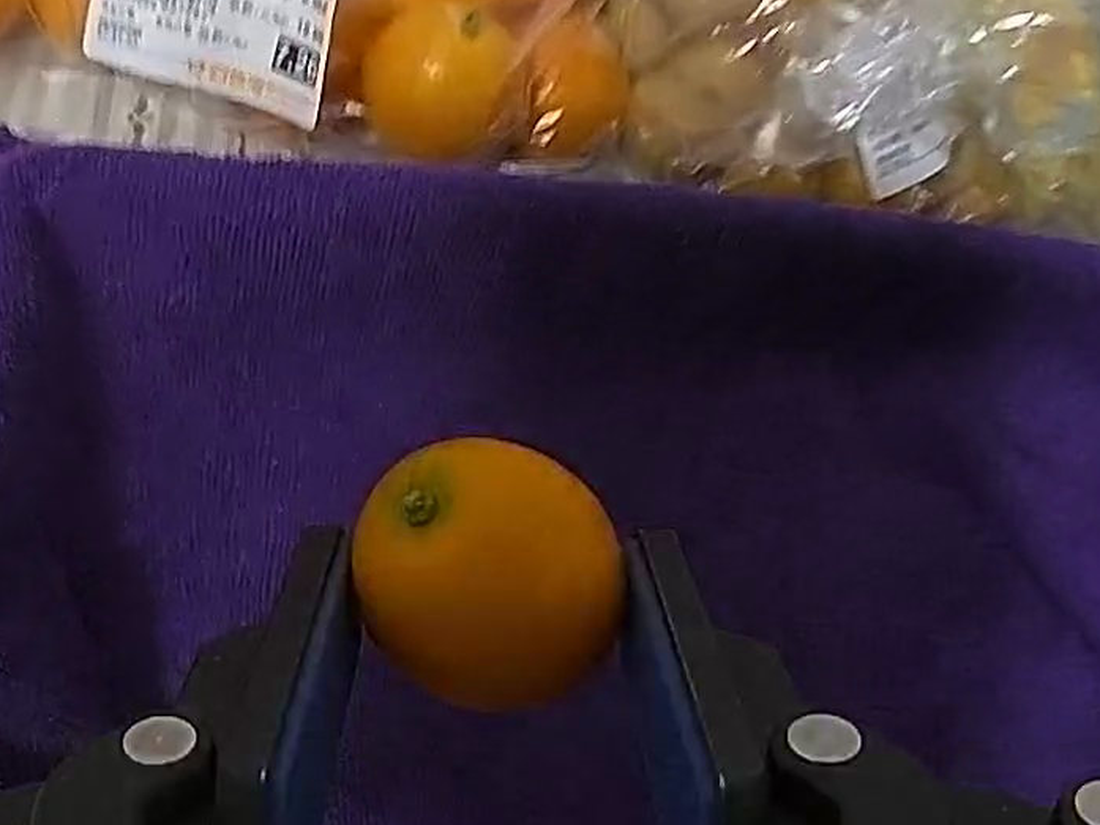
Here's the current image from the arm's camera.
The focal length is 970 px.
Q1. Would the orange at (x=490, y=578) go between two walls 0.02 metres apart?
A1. nope

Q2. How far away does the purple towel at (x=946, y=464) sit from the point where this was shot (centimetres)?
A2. 19.6 centimetres

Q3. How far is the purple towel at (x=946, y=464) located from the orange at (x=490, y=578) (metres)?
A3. 0.140 metres

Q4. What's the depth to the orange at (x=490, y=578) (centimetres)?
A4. 9.9 centimetres

